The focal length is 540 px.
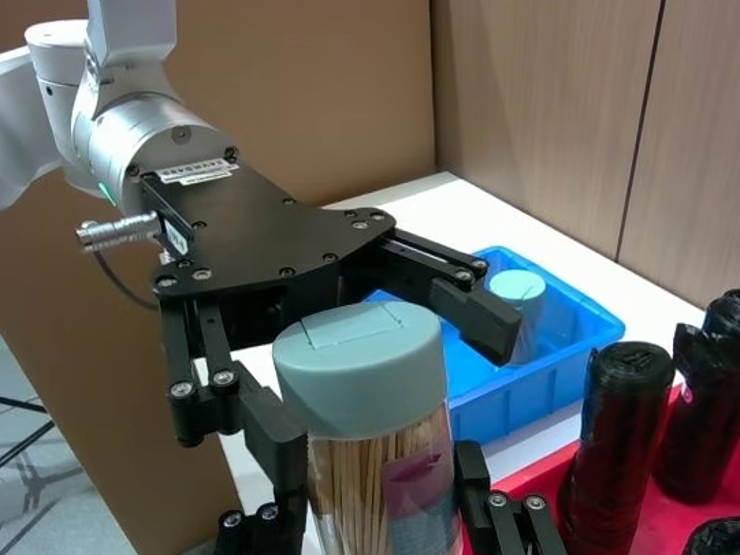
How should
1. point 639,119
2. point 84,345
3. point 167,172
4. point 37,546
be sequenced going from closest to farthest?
point 167,172, point 639,119, point 84,345, point 37,546

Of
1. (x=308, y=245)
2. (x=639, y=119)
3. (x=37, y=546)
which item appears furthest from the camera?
(x=37, y=546)

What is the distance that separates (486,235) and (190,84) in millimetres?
443

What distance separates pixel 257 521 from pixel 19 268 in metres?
0.700

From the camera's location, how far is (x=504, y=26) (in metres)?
0.699

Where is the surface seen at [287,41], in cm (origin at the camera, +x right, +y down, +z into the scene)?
(-11.2, -32.3, 74.6)

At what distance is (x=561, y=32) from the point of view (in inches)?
24.45

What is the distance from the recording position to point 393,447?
13.2cm

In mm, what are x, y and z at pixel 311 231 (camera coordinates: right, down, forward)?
(-20, -16, 187)

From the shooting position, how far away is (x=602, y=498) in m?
0.306

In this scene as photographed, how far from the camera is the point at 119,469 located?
901mm

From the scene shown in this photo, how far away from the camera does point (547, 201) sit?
73.1 centimetres

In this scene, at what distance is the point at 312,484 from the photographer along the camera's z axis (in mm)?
142

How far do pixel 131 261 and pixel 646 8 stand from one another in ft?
2.246

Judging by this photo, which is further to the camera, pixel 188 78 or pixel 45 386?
pixel 45 386

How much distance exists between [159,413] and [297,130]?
1.682 ft

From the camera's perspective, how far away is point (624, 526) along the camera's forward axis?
0.318m

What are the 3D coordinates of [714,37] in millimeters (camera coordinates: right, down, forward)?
(300, -209, 473)

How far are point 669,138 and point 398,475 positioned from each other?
533mm

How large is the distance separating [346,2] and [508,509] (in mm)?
766

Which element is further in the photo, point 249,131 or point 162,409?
point 162,409

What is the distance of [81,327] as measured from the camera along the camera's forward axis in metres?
0.762

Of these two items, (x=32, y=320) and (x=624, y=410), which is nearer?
(x=624, y=410)
